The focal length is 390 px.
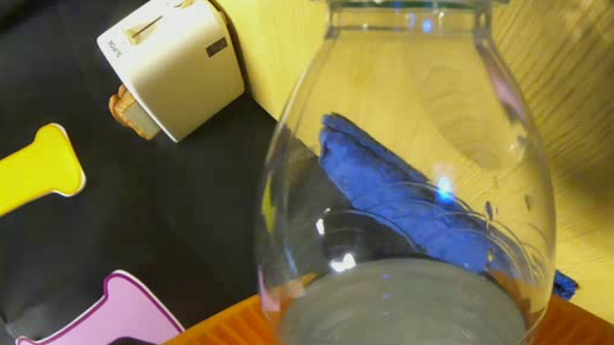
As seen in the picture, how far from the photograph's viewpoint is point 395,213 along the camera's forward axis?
7.1 cm

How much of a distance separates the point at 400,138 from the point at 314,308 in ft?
0.154

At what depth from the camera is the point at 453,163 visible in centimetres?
6.9

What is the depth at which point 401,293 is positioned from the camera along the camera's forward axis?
7.3 centimetres

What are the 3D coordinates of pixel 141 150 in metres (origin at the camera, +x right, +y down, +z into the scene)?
(-0.265, -0.028, 0.565)

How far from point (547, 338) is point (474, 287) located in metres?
0.040

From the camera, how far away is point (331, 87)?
75 millimetres

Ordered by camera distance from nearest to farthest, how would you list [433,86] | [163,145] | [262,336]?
[433,86]
[262,336]
[163,145]

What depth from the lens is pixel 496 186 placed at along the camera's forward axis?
2.73 inches

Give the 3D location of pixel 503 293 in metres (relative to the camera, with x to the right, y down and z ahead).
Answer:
(0.041, 0.032, 0.073)

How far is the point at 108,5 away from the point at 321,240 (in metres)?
0.683

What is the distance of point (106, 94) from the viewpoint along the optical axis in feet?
1.821

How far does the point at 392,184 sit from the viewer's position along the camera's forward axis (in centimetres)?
7.1

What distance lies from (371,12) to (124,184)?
0.570 m

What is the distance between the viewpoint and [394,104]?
0.069 m

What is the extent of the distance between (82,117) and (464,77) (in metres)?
0.623

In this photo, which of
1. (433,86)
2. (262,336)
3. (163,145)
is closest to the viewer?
(433,86)

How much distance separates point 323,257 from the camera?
3.07 inches

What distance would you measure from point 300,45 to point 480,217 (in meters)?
0.298

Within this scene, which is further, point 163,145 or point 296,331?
point 163,145

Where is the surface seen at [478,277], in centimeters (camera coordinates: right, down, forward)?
(3.4, 2.7, 7.2)

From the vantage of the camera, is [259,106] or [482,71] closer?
[482,71]

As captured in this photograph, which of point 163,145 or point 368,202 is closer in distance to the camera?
point 368,202
